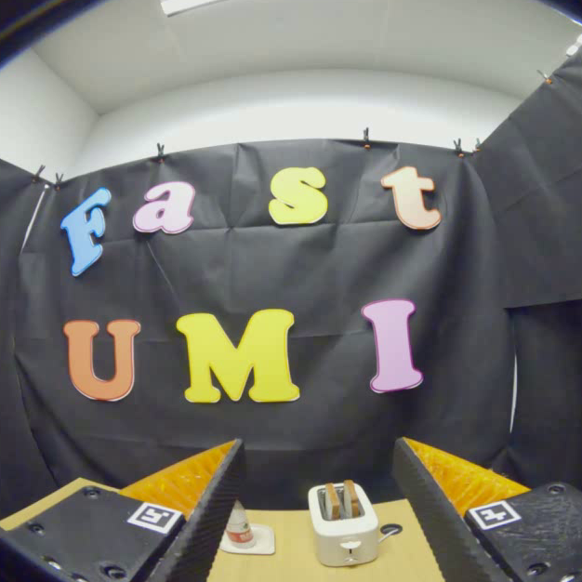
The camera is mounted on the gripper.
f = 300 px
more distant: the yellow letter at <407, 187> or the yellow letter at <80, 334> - the yellow letter at <407, 187>
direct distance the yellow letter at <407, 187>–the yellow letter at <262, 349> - 81.8 cm
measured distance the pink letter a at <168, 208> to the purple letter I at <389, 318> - 85.4 cm
